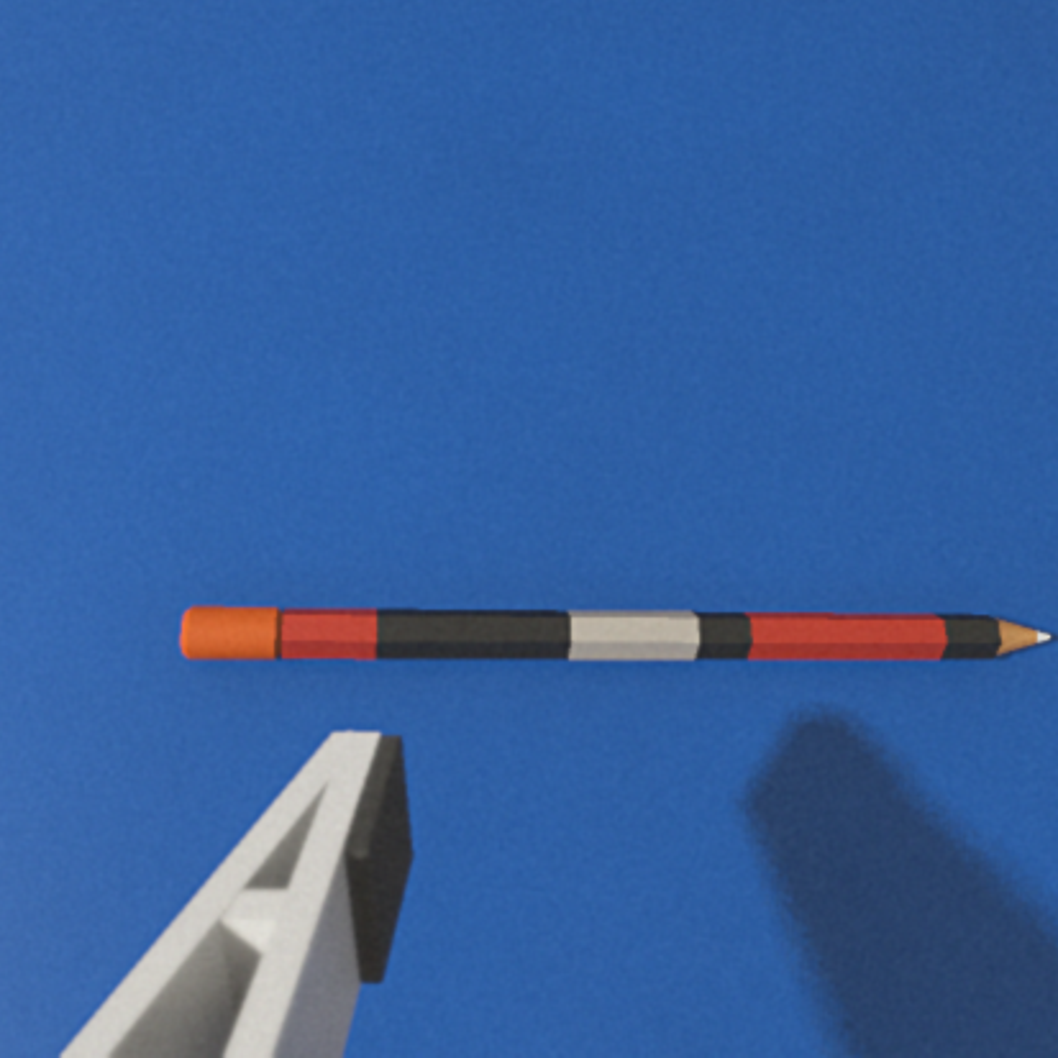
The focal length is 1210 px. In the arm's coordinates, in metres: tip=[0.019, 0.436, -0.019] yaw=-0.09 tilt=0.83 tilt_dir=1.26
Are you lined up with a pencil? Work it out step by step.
Pencil: pixel (590, 634)
Spot straight below the gripper: (666, 850)
Gap right in the picture ≈ -0.014 m
Gap up in the picture ≈ 0.032 m
Picture right, in the arm's axes = (cos(yaw), sin(yaw)) = (cos(-0.09), sin(-0.09)) = (0.996, -0.090)
Picture up, in the arm's axes = (-sin(yaw), cos(yaw)) = (0.090, 0.996)
Move = gap right × picture right + gap up × picture up = -0.014 × (0.996, -0.090) + 0.032 × (0.090, 0.996) = (-0.011, 0.033) m
New position = tip + move = (0.019, 0.436) + (-0.011, 0.033) = (0.008, 0.469) m
Length of the move = √((-0.011)² + 0.033²) = 0.035 m
Lined up (within 0.02 m)? 0.035 ≥ 0.02, so no
